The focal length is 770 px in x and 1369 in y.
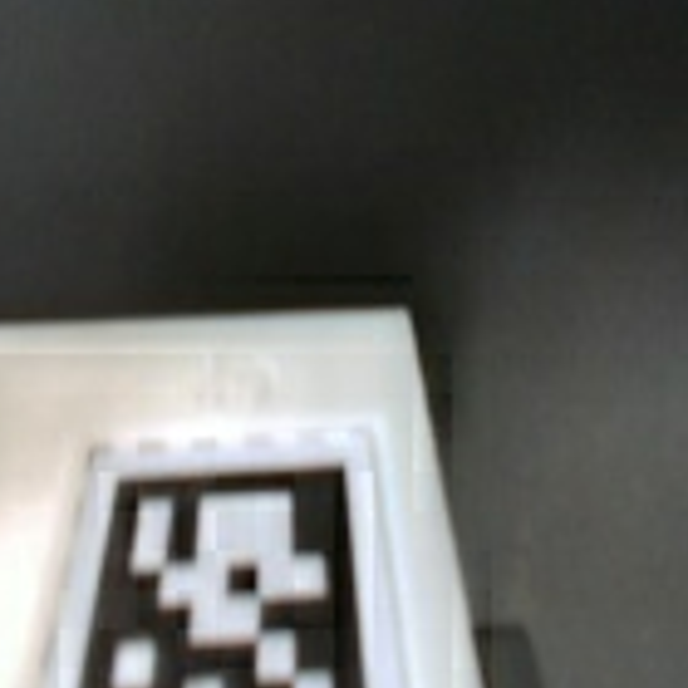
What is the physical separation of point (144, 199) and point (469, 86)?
0.133ft

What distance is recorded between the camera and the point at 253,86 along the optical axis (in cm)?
9.2

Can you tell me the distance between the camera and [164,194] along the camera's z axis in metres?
0.095

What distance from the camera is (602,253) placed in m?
0.096

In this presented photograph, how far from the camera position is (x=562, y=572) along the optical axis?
0.348 feet

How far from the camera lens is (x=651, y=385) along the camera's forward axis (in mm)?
100

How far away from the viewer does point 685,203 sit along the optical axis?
0.095m

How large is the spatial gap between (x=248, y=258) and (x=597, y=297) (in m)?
0.043

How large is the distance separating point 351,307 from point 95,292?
3.3cm

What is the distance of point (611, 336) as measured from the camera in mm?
99

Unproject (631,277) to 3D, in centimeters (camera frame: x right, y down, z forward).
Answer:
(3.5, -0.5, 9.7)

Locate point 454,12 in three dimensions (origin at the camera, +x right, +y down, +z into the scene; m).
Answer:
(0.013, -0.022, 0.090)

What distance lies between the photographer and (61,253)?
97 mm

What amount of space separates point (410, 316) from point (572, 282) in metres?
0.020

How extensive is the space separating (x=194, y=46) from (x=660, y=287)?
0.059 metres

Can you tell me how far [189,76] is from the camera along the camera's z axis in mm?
92

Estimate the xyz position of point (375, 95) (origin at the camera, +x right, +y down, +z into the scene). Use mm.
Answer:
(4, -17, 92)
